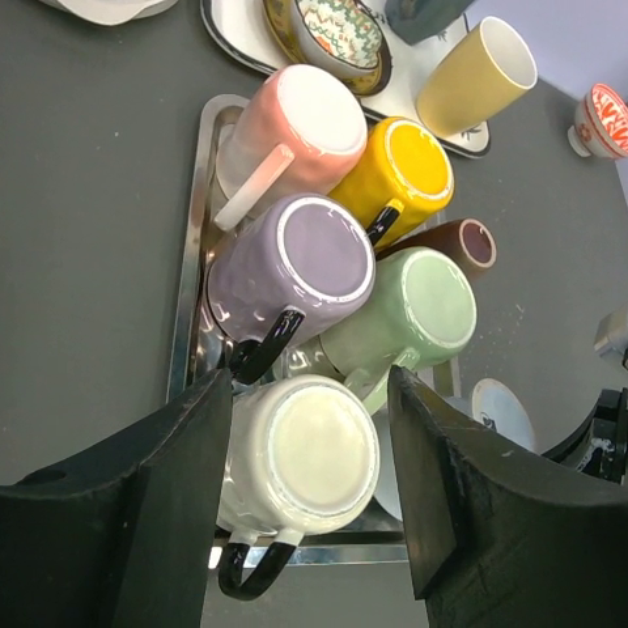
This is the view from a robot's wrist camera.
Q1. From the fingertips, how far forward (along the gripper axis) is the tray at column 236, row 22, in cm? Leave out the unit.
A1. 40.3

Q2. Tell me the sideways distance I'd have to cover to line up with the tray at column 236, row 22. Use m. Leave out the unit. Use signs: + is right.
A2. -0.066

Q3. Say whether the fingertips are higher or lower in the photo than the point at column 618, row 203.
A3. lower

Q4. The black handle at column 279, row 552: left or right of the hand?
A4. left

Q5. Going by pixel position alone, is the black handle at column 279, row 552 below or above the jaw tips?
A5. below

